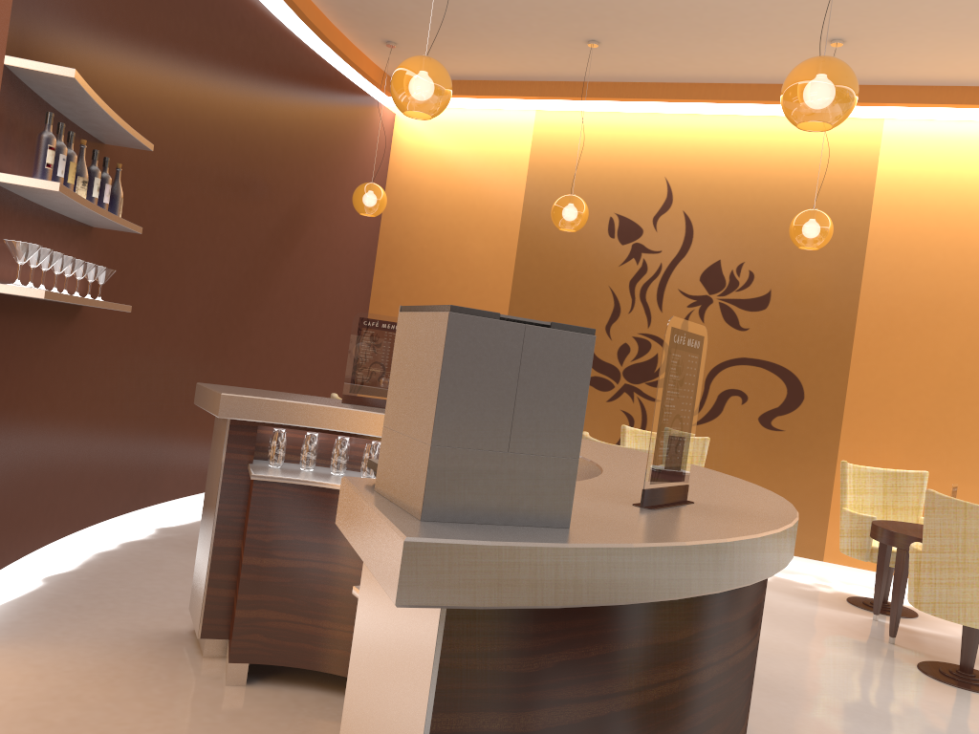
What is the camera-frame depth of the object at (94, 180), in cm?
409.0
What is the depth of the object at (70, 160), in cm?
374.8
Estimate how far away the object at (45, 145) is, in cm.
342.8
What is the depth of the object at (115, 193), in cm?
442.3
